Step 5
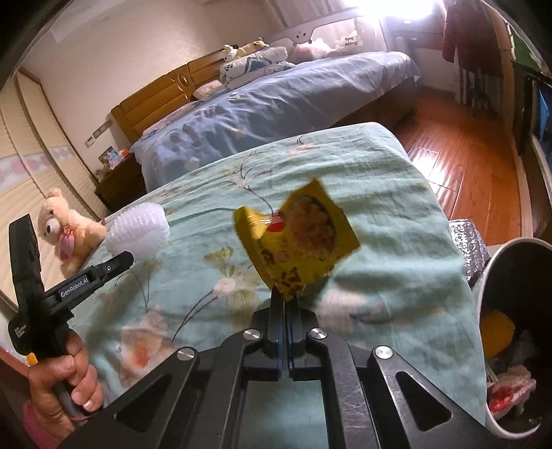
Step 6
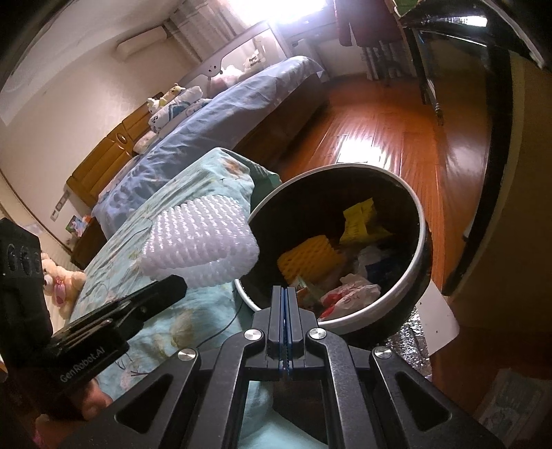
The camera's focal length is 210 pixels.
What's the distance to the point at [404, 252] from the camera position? Around 21.9 cm.
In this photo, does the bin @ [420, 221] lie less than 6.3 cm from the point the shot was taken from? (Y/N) N.
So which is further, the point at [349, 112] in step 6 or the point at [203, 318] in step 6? The point at [349, 112] in step 6.
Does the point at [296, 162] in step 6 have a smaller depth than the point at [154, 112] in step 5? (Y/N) Y.
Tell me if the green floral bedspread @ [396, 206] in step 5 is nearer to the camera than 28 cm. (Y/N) Y.
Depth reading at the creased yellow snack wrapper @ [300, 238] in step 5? Around 10.4 cm.
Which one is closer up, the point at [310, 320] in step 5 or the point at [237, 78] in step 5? The point at [310, 320] in step 5.
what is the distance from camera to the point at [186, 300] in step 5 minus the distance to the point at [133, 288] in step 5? Around -4.2 cm.
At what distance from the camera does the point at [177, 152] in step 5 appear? Around 44.9 cm.
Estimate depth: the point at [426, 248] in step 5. Around 12.2 cm.
